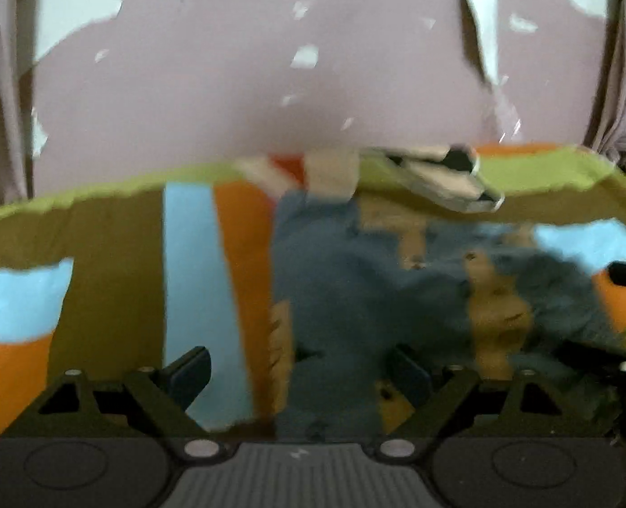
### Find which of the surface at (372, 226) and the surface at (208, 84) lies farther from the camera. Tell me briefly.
The farther one is the surface at (208, 84).

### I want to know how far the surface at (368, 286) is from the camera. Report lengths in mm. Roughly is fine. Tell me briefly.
I'd estimate 164 mm.

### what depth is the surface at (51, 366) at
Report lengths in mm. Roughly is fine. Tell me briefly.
139 mm from the camera.

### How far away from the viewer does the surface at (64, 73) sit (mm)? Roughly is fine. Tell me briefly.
Roughly 248 mm.

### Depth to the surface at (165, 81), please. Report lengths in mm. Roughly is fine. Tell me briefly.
The surface at (165, 81) sits about 299 mm away.

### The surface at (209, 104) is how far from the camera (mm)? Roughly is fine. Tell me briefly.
It's about 331 mm away.

